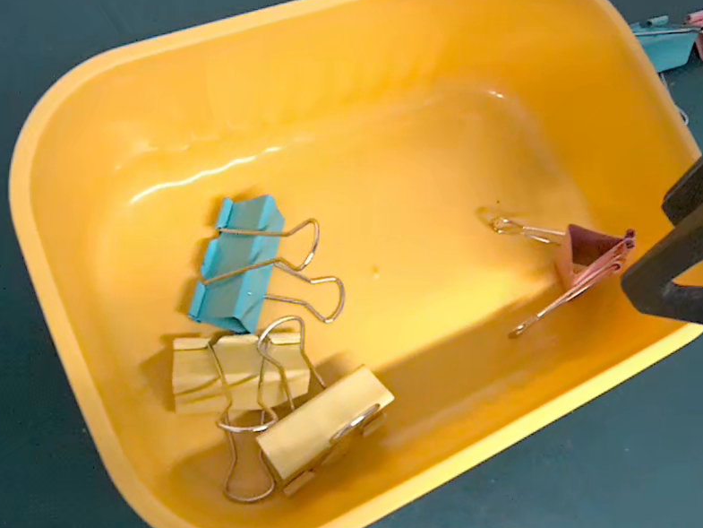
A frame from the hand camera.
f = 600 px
Q1. I need to know: is the teal binder clip at <239, 263> over 42 centimetres from the camera?
Options: No | Yes
A1. No

Q2. Depth estimate for the box at <444, 140>, please.
Options: 4.1 centimetres | 29.8 centimetres | 15.4 centimetres | 8.0 centimetres
A2. 29.8 centimetres

Q3. How far away does the spot at pixel <687, 474> sit from the point where this was shot?
Options: 26.5 centimetres | 55.7 centimetres
A3. 26.5 centimetres

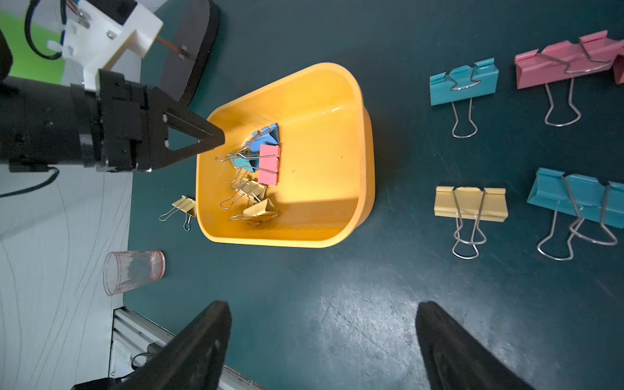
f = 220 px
Q4. I need to know: is the spot at pixel <468, 64> over 30 centimetres from the camera?
Options: Yes | No
A4. No

Q5. Depth estimate for the spot at pixel <331, 216>, please.
Options: 143.4 centimetres | 81.5 centimetres | 26.3 centimetres | 46.3 centimetres
A5. 26.3 centimetres

Q6. How far away does the spot at pixel <518, 357> sit from the point where this was shot?
Options: 17.2 centimetres | 77.3 centimetres | 36.4 centimetres
A6. 17.2 centimetres

